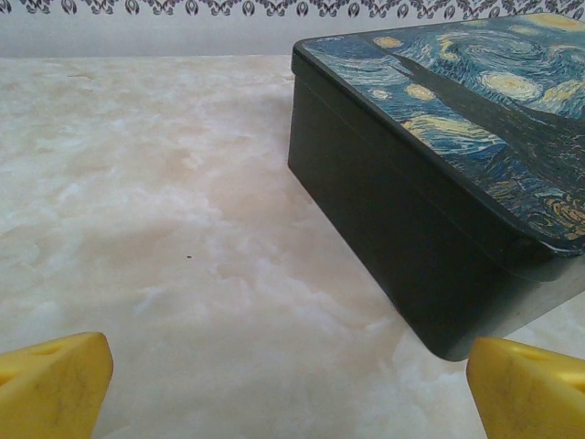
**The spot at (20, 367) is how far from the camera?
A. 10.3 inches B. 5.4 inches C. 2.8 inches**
C.

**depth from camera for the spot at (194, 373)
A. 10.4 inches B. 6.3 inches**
B.

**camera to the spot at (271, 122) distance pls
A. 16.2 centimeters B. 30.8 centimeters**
B.

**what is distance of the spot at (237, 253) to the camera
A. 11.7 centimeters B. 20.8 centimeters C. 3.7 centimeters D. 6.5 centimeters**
B.

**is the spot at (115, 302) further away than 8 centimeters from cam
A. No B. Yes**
B.

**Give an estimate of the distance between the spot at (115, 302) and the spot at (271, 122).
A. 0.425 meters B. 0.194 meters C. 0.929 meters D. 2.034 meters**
B.

